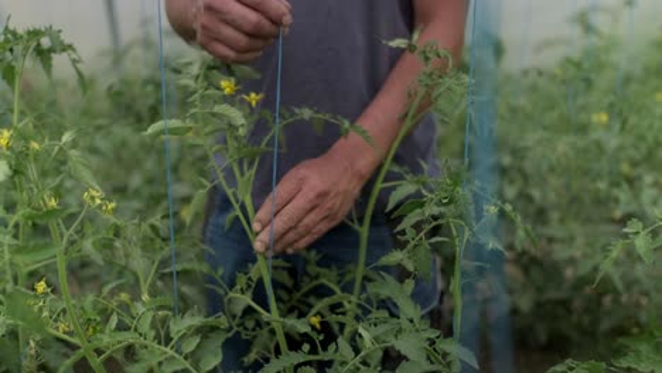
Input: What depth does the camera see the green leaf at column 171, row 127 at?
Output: approx. 1.77 meters
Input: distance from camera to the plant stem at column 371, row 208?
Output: approx. 2.01 meters
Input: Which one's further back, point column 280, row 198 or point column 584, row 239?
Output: point column 584, row 239
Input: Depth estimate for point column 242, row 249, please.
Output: approx. 2.17 meters
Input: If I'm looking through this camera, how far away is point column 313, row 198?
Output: approx. 1.97 meters
